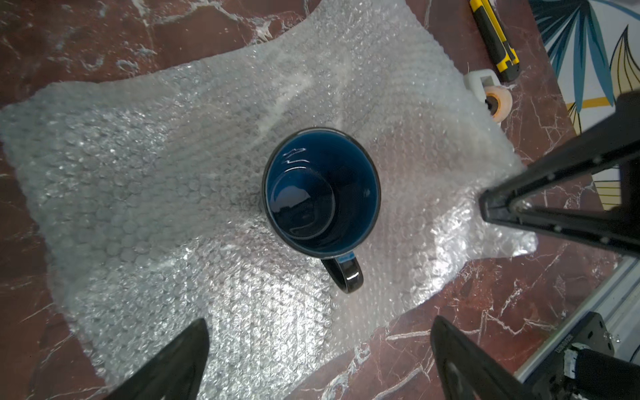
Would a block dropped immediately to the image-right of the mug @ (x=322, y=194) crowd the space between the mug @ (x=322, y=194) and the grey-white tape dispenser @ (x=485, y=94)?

yes

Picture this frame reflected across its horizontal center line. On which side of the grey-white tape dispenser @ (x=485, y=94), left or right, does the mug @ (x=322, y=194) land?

left

